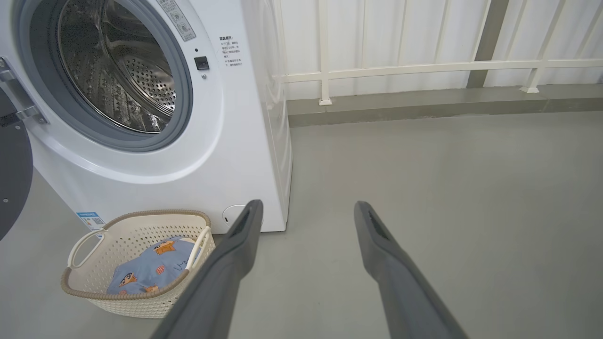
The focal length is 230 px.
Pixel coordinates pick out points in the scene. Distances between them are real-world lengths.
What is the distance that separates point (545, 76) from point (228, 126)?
5.084ft

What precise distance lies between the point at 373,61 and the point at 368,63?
28 millimetres

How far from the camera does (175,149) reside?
505 millimetres

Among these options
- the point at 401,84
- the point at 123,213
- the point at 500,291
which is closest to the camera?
the point at 500,291

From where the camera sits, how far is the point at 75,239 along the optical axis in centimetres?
69.7

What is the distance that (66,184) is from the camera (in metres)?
0.552

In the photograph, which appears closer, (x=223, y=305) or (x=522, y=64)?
(x=223, y=305)

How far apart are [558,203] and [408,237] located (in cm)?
45.9

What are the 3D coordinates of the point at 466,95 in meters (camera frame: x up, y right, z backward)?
(0.369, 0.831, -1.156)

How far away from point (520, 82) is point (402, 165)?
0.925m

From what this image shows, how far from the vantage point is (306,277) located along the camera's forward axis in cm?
53.7

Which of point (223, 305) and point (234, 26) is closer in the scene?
point (223, 305)

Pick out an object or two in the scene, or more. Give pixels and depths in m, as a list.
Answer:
- white railing (424, 68): 1.106 m

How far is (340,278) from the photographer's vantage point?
1.729ft

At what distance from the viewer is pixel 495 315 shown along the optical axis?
16.98 inches

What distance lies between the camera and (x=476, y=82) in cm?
121.1

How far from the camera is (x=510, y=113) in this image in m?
1.082

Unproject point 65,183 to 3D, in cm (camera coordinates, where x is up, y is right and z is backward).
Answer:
(-3.5, -57.3, -55.0)
